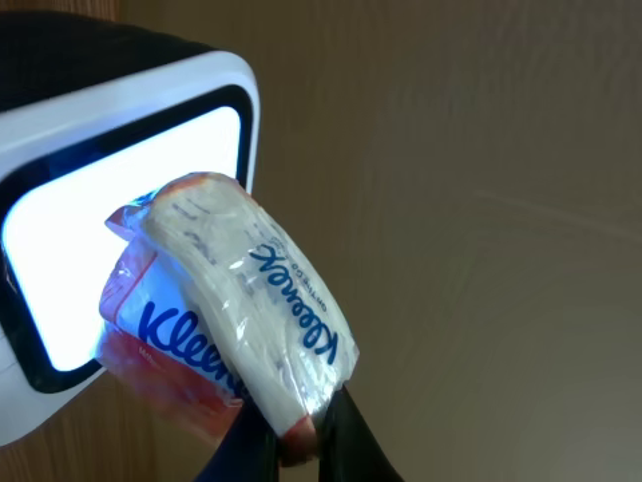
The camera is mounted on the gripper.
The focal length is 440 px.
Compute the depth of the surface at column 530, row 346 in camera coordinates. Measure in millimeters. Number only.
262

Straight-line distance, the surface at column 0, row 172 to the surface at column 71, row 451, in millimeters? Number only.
276

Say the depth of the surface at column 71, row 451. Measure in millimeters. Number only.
281

